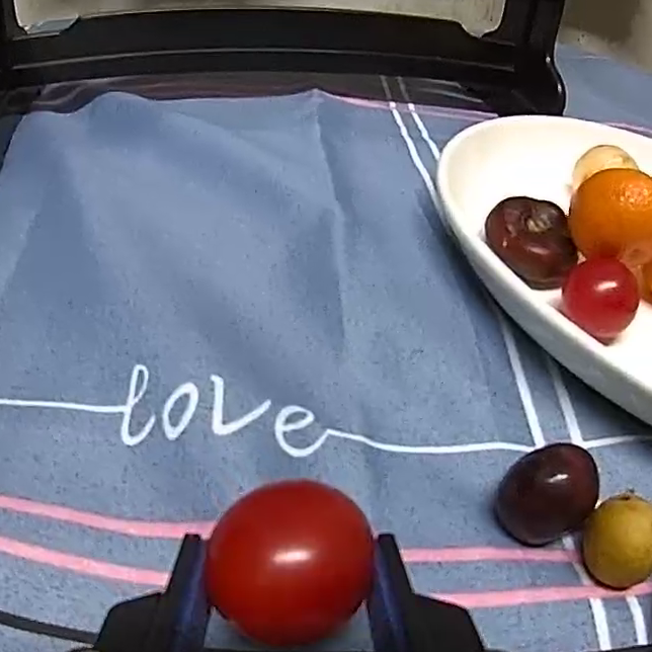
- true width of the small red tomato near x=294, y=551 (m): 0.03
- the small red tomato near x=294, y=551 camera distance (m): 0.10
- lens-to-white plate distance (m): 0.29
